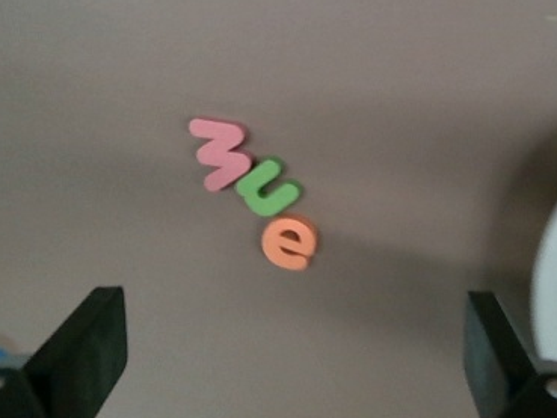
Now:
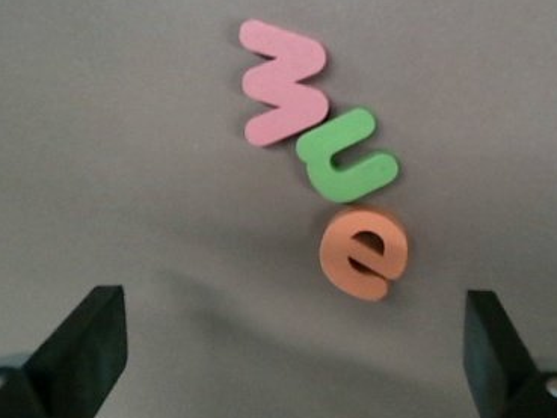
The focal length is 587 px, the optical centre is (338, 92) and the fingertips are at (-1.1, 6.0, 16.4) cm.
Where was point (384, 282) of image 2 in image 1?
[304, 258]
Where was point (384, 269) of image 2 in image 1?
[303, 250]
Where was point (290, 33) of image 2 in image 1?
[221, 123]
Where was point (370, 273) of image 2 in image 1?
[295, 254]
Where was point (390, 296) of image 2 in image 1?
[309, 266]
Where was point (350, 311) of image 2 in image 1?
[287, 278]
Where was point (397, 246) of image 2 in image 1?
[308, 236]
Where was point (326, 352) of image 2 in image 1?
[280, 304]
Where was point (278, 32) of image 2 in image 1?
[213, 123]
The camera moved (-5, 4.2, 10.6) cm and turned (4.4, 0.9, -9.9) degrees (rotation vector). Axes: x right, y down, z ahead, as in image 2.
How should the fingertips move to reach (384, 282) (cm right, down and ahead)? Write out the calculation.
Same point in image 1: (304, 258)
Lens distortion: small
With the camera's turn undone = (304, 258) rotated by (-4.4, -0.9, 9.9) degrees = (261, 298)
Parallax in x = 261 - 384 = -123 px
Pixels from centre = 261 - 338 = -77 px
Depth = (focal length * move right - pixels from centre * move ahead) / parallax = (587 * (-5) - (-77) * 10.6) / (-123) = (-2935 - (-816.2)) / (-123) = -2118.8 / (-123) = 17.2 cm
Right of the camera = (x - centre x) * depth / focal length = (384 - 338) * 17.2 / 587 = 1.3 cm
Down from the camera = (y - centre y) * depth / focal length = (282 - 92) * 17.2 / 587 = 5.6 cm
From the fingertips = (right, down, depth) - fingertips = (1.3, 5.6, 17.2) - (-1.1, 6.0, 16.4) = (2.4, -0.4, 0.8) cm
Between the fingers? maybe
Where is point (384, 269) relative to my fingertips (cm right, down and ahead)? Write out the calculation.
Same point in image 1: (303, 250)
Lens distortion: small
With the camera's turn undone = (303, 250) rotated by (-4.4, -0.9, 9.9) degrees = (262, 290)
Parallax in x = 262 - 384 = -122 px
Pixels from centre = 262 - 338 = -76 px
Depth = (focal length * move right - pixels from centre * move ahead) / parallax = (587 * (-5) - (-76) * 10.6) / (-122) = (-2935 - (-805.6)) / (-122) = -2129.4 / (-122) = 17.5 cm
Right of the camera = (x - centre x) * depth / focal length = (384 - 338) * 17.5 / 587 = 1.4 cm
Down from the camera = (y - centre y) * depth / focal length = (269 - 92) * 17.5 / 587 = 5.3 cm
From the fingertips = (right, down, depth) - fingertips = (1.4, 5.3, 17.5) - (-1.1, 6.0, 16.4) = (2.5, -0.7, 1.1) cm
Between the fingers? maybe
